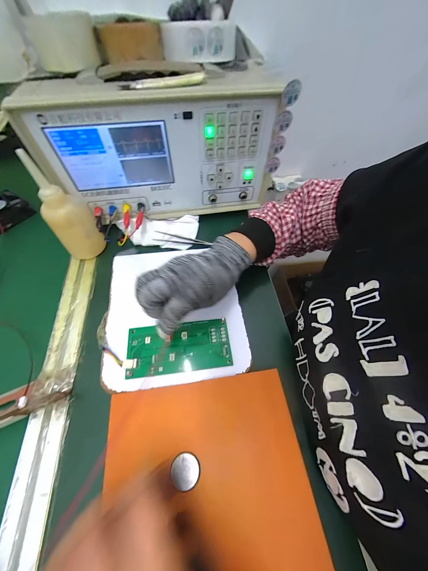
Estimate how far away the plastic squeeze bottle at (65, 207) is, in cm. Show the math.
Opposite edges: (17, 149), (98, 256)
Actual size ≈ 20.4 cm
Size in pixels = √((98 - 17)² + (256 - 149)²) = 134 px
Focal length ≈ 210 px
Distance from the camera = focal length · actual size / size in pixels = 210 · 20.4 / 134 = 32.0 cm
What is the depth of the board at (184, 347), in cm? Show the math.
Opposite edges: (126, 355), (229, 341)
Actual size ≈ 13.8 cm
Size in pixels = √((229 - 126)² + (355 - 341)²) = 104 px
Distance from the camera = focal length · actual size / size in pixels = 210 · 13.8 / 104 = 27.9 cm
